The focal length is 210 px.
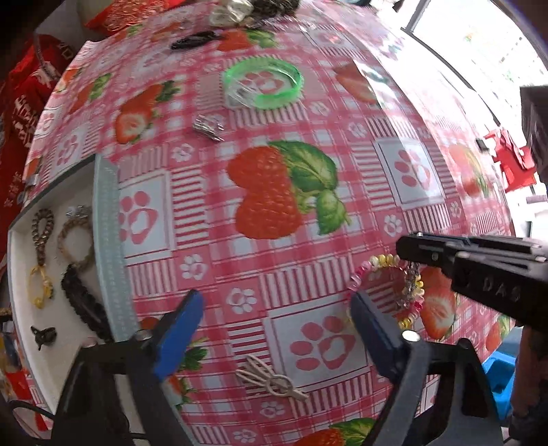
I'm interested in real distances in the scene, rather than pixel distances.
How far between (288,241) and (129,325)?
131mm

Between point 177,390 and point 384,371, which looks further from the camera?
point 177,390

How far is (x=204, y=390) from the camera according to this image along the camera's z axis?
4.82 inches

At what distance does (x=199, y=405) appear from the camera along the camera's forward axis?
0.119 metres

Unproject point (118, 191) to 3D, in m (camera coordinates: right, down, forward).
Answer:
(-0.138, -0.037, 0.144)

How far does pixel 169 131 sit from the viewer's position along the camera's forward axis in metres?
0.159

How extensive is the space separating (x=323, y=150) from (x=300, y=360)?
0.165 m

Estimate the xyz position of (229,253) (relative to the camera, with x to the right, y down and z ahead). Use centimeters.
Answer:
(-3.2, 1.3, 14.3)

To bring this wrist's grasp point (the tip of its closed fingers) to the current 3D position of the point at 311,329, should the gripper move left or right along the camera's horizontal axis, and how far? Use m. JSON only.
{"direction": "right", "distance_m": 0.025}

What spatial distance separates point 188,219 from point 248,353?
0.106 metres

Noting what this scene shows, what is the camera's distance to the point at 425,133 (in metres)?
0.180

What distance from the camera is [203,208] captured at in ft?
0.484

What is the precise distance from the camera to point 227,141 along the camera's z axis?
0.160 metres

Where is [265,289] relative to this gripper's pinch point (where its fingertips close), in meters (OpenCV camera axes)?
(-0.007, 0.002, 0.010)

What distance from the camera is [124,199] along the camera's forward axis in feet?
0.474

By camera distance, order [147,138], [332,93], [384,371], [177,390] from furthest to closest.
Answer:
[332,93]
[147,138]
[177,390]
[384,371]

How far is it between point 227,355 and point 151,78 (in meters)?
0.308

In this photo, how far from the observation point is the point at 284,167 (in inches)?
6.21

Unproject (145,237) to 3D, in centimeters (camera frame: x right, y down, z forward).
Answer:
(-10.1, 0.2, 14.0)

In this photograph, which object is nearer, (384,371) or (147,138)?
(384,371)

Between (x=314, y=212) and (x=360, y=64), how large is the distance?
233 millimetres

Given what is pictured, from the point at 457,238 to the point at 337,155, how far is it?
0.116 metres

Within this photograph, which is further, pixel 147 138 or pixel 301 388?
pixel 147 138

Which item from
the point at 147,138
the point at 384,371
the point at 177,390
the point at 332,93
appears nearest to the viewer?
the point at 384,371

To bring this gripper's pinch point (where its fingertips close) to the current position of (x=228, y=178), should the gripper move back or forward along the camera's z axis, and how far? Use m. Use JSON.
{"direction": "forward", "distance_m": 0.023}

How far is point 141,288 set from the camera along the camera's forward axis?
0.436 feet

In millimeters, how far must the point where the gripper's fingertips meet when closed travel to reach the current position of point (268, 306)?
17
